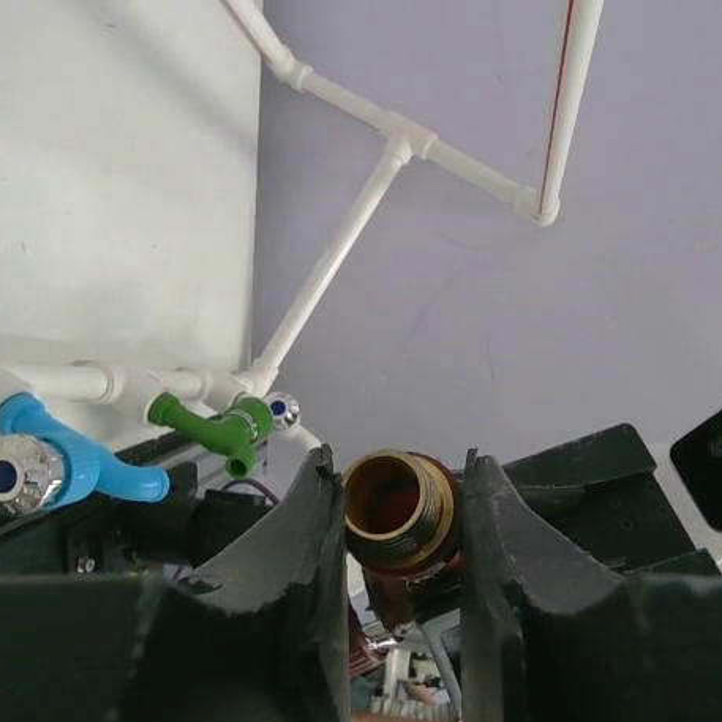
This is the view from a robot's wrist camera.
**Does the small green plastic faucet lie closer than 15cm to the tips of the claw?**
No.

